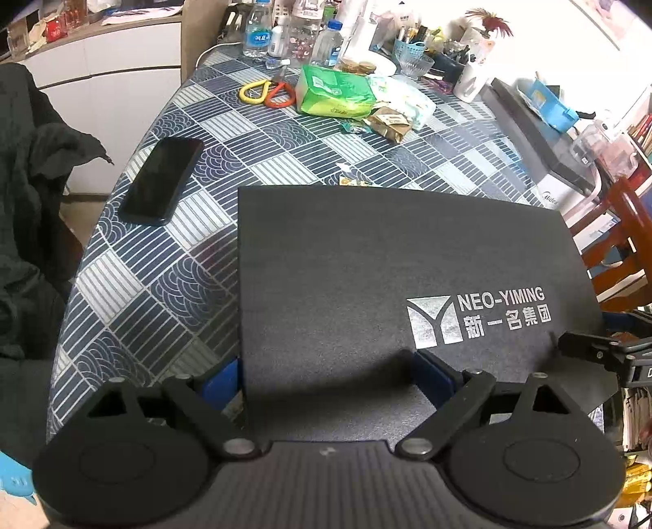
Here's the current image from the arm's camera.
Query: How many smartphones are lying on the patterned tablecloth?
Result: Just one
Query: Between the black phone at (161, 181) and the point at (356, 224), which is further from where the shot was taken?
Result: the black phone at (161, 181)
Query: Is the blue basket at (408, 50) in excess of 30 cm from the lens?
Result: yes
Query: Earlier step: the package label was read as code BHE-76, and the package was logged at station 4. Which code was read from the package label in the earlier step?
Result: The code read from the label was BHE-76.
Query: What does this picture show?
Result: A black gripper is in front of a large dark box with white lettering on a table covered by a blue and white patterned cloth, with a phone, scissors, bottles and a green packet further back.
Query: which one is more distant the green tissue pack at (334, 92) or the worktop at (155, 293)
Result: the green tissue pack
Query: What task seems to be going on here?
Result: The gripper seems to be handling or opening the large box on the table.
